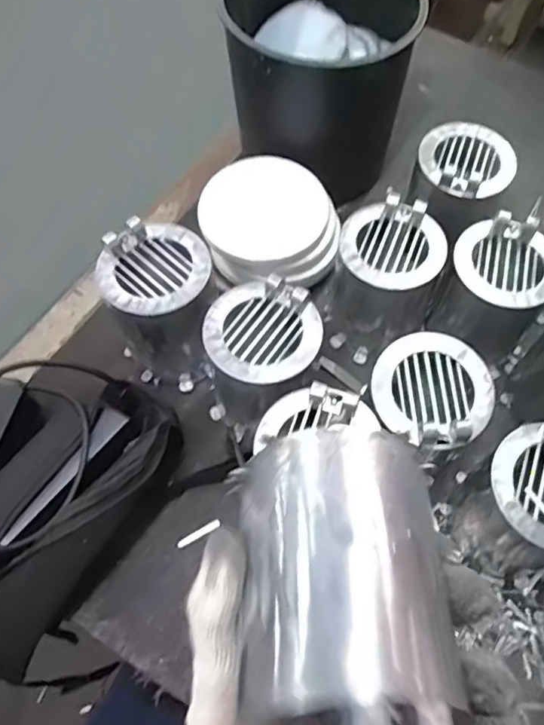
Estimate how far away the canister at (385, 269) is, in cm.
49.4
